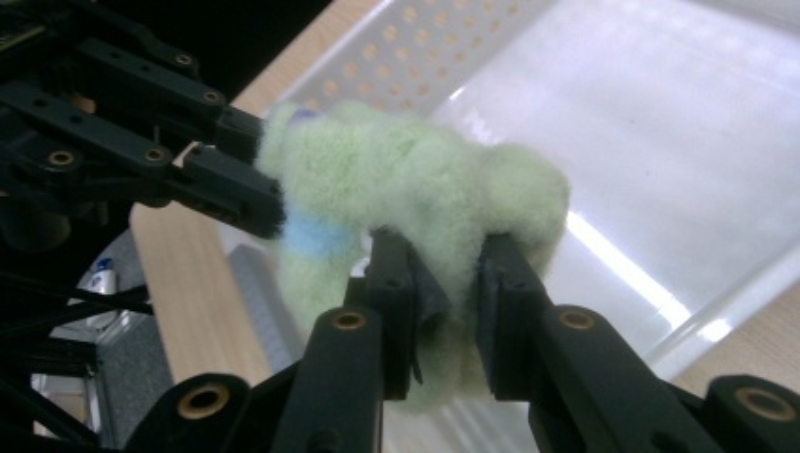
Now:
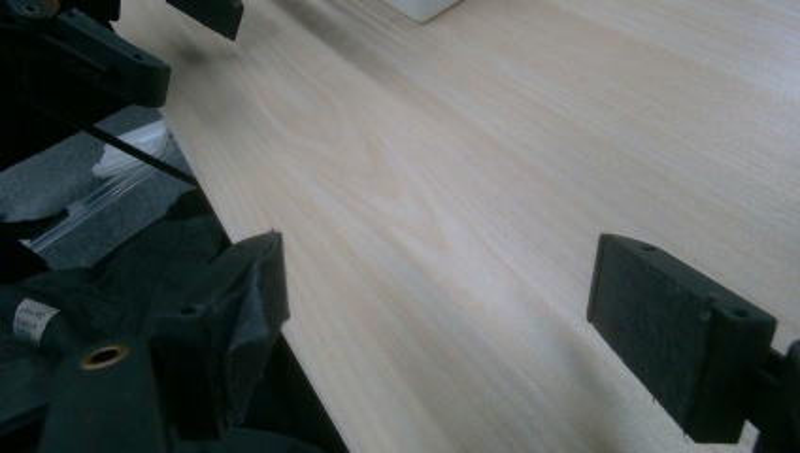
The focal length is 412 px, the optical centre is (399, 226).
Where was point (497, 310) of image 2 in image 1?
out of view
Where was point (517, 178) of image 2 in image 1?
out of view
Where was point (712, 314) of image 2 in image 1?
on the gripper
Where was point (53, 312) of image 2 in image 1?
out of view
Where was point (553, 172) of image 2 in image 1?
out of view
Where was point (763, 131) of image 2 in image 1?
out of view
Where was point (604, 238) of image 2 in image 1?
on the gripper
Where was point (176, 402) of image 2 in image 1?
on the gripper
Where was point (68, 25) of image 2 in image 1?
moved
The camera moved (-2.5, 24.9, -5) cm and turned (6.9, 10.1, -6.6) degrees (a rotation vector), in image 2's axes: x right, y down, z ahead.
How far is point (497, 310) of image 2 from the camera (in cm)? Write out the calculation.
In image 1: out of view, so can't triangulate
Estimated depth ≈ 12.9 cm
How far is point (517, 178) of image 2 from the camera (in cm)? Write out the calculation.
In image 1: out of view, so can't triangulate
Estimated depth ≈ 15.4 cm
